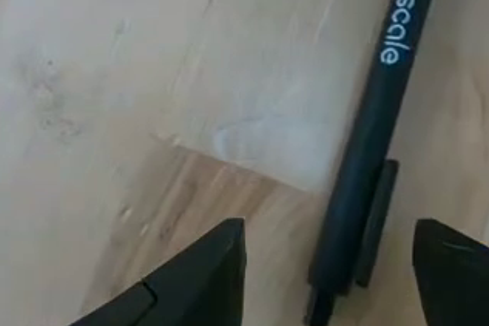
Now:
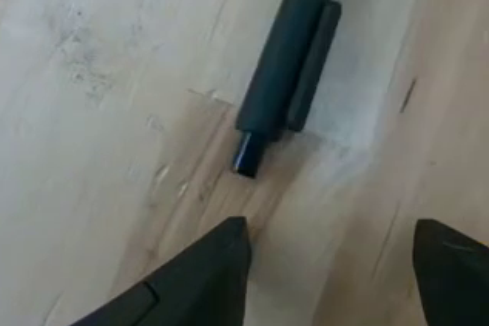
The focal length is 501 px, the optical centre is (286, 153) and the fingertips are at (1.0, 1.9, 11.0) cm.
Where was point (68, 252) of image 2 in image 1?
[37, 286]
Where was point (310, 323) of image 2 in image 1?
out of view
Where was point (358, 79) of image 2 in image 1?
[312, 125]
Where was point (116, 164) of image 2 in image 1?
[83, 205]
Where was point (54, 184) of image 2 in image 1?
[24, 223]
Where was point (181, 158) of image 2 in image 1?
[143, 200]
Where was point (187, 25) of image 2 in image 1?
[151, 75]
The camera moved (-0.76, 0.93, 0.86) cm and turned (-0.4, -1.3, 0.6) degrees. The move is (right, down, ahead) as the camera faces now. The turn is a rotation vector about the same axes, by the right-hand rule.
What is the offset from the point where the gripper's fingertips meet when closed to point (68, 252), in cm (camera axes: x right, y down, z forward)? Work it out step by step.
Match in image 1: (37, 286)
Lens distortion: small
Without the rotation = (37, 286) rotated by (0.4, 1.3, -0.6) degrees = (53, 283)
Shift in y = 283 - 252 = 31 px
Pixels from centre = 283 - 153 = 130 px
Depth = (focal length * move down - pixels from centre * move ahead) / shift = (501 * 0.93 - 130 * 0.86) / 31 = (465.93 - 111.8) / 31 = 354.13 / 31 = 11.4 cm
Right of the camera = (x - centre x) * depth / focal length = (68 - 286) * 11.4 / 501 = -5.0 cm
Down from the camera = (y - centre y) * depth / focal length = (252 - 153) * 11.4 / 501 = 2.3 cm
From the fingertips = (right, down, depth) - fingertips = (-5.0, 2.3, 11.4) - (1.0, 1.9, 11.0) = (-6.0, 0.4, 0.4) cm
Would the fingertips close on that exact spot? no
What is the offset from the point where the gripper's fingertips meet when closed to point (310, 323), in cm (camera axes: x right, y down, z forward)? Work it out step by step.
Match in image 1: out of view, so can't triangulate
Depth: about 10.9 cm
Right of the camera = (x - centre x) * depth / focal length = (310 - 286) * 10.9 / 501 = 0.5 cm
Down from the camera = (y - centre y) * depth / focal length = (323 - 153) * 10.9 / 501 = 3.7 cm
From the fingertips = (right, down, depth) - fingertips = (0.5, 3.7, 10.9) - (1.0, 1.9, 11.0) = (-0.5, 1.8, -0.1) cm
Would the fingertips close on that exact spot? maybe
